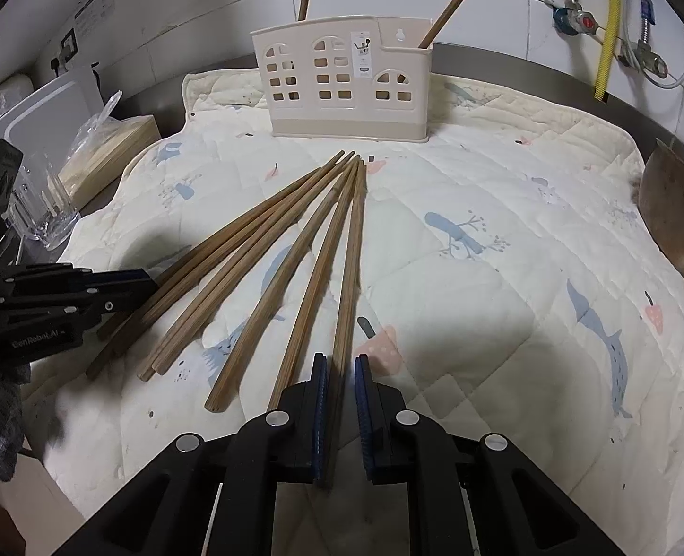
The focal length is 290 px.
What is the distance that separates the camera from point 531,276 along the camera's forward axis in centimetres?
15.0

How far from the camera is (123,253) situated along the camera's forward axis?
20.3cm

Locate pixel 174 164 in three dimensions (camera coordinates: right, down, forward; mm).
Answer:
(-217, -150, 314)

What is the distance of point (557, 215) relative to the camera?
0.191m

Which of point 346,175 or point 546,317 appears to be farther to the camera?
point 346,175

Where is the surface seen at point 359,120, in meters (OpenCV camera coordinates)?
(0.020, -0.170, 0.281)

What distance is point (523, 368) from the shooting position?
0.374 feet

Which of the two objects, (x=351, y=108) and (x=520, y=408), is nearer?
(x=520, y=408)

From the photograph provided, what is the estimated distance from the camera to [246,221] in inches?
8.01

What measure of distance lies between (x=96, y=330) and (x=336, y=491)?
0.187 metres

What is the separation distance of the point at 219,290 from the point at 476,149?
29.0 cm

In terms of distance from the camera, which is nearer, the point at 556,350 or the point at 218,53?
the point at 556,350

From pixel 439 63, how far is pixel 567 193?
233 millimetres

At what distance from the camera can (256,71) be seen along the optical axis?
13.19 inches

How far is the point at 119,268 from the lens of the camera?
190 mm

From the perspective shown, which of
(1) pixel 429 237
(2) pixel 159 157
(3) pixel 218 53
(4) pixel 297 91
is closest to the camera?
(1) pixel 429 237

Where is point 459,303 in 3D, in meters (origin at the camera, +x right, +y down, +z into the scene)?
(0.062, 0.013, 0.144)

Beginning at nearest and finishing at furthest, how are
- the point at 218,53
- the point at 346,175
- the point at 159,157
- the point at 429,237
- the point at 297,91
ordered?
the point at 429,237
the point at 346,175
the point at 297,91
the point at 159,157
the point at 218,53

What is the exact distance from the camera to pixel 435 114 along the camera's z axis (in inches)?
12.98

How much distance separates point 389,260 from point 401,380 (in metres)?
0.074

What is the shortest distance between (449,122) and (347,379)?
34.7cm

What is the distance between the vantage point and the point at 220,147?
326mm

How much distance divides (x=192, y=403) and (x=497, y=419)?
0.454 feet
